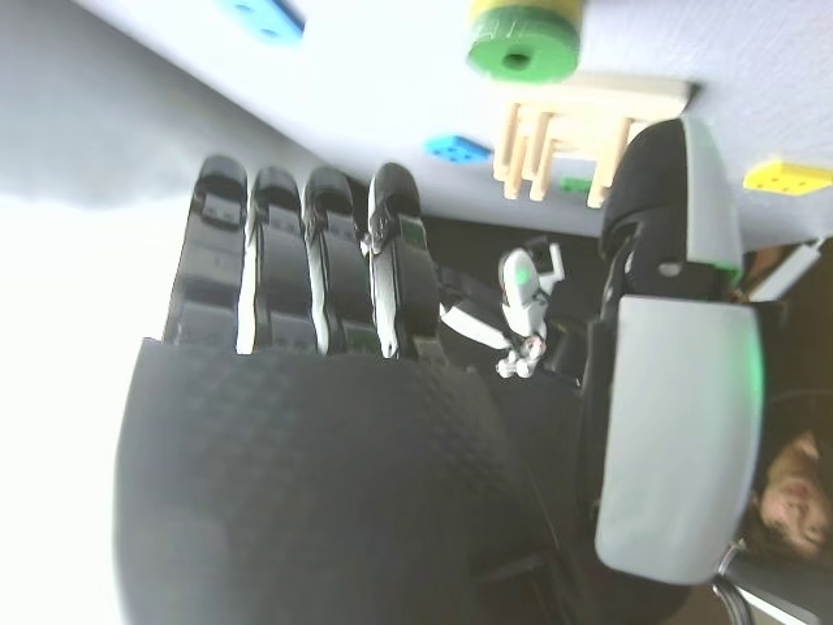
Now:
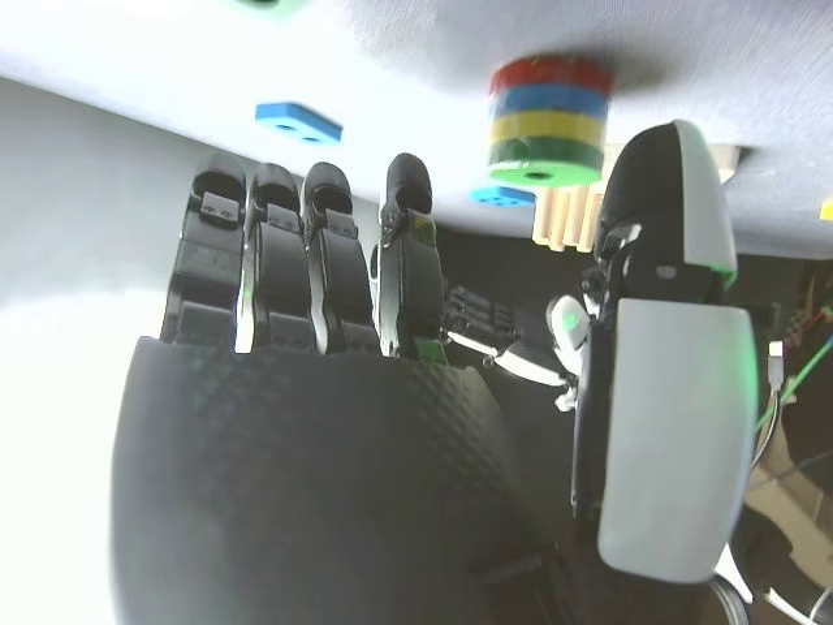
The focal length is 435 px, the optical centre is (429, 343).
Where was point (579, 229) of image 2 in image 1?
[537, 163]
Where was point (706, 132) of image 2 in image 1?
[664, 57]
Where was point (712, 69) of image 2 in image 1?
out of view
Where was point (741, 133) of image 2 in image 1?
[696, 60]
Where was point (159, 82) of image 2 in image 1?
out of view
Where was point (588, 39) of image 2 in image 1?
out of view
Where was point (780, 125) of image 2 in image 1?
[730, 51]
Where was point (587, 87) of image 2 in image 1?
out of view
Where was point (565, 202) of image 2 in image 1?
[526, 135]
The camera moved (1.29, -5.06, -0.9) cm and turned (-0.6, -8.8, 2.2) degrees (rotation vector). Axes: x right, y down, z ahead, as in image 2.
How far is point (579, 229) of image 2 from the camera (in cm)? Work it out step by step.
Match in image 1: (537, 163)
Lens distortion: small
Without the rotation = (537, 163) rotated by (0.6, 8.8, -2.2) degrees = (604, 143)
Shift in y = 143 - 229 = -86 px
Pixels from centre = 143 - 343 = -200 px
Depth = (focal length * move down - pixels from centre * move ahead) / shift = (435 * (-5.06) - (-200) * (-0.9)) / (-86) = (-2201.1 - 180) / (-86) = -2381.1 / (-86) = 27.7 cm
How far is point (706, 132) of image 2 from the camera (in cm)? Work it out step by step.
Match in image 1: (664, 57)
Lens distortion: too large to triangulate
Estimated depth: about 19.7 cm
